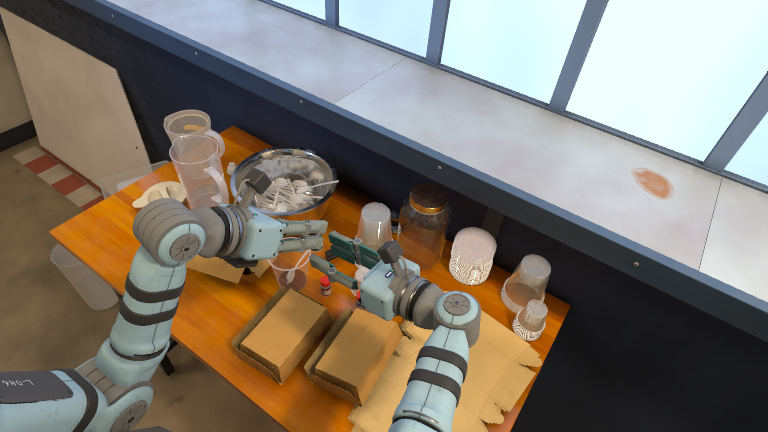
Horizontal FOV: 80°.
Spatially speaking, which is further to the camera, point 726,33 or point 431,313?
point 726,33

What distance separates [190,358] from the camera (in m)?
1.692

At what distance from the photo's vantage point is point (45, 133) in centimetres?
233.5

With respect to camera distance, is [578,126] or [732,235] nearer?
[732,235]

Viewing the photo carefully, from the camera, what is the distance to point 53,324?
1.752 m

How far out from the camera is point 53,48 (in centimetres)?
191.4

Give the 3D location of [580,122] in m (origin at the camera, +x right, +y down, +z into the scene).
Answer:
(0.425, -0.202, 0.994)

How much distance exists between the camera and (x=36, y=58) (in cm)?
203.9

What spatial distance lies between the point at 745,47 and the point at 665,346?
0.594 meters

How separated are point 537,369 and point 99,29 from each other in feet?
5.837

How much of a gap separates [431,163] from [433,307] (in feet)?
1.186

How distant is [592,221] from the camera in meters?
0.779

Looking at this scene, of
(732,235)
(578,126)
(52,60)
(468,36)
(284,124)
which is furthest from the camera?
(52,60)

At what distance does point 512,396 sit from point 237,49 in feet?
3.274

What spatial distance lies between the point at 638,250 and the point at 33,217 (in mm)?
2456

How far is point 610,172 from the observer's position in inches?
34.53

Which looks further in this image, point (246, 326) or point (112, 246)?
point (112, 246)

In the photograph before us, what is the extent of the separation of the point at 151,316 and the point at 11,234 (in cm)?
205.2

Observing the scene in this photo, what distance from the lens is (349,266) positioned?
3.581ft

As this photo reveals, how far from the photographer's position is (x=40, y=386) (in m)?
0.460

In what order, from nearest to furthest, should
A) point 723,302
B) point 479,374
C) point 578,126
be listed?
point 723,302 → point 479,374 → point 578,126

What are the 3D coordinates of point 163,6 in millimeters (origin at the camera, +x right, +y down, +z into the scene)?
(-613, -582, 1276)

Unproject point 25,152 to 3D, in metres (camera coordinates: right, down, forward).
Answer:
(-1.894, -0.335, 2.425)
